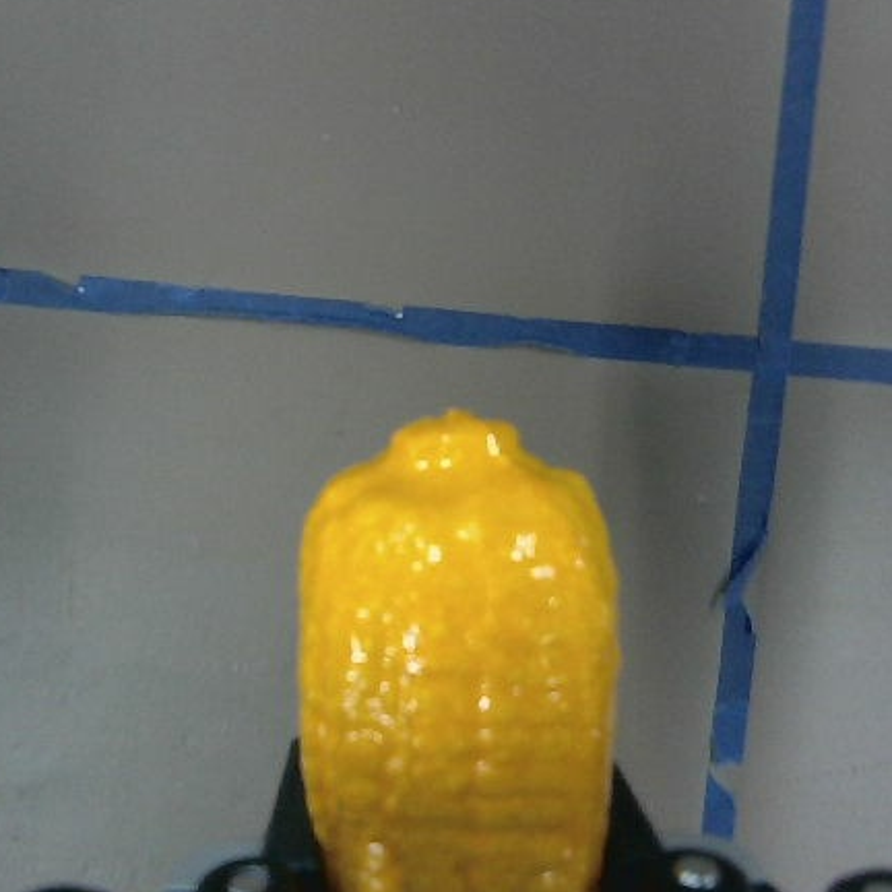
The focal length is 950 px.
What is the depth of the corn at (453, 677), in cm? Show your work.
True size ~ 4.5 cm
Opposite edges: (300, 677), (616, 677)
Size in pixels = 616 - 300 = 316 px
Depth = focal length * true size / size in pixels = 950 * 4.5 / 316 = 13.5 cm
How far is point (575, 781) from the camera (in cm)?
13.0
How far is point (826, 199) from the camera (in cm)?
26.3
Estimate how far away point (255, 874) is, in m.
0.112
